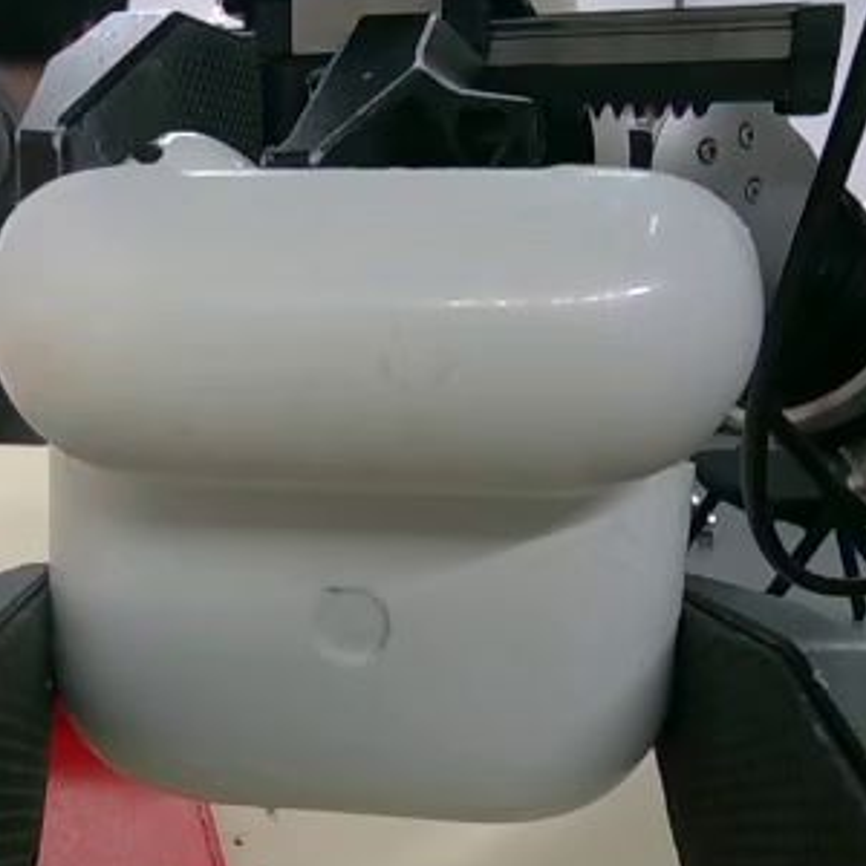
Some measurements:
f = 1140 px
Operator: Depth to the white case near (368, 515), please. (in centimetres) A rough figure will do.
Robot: About 8cm
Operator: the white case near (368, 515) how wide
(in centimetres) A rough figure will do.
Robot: About 5cm
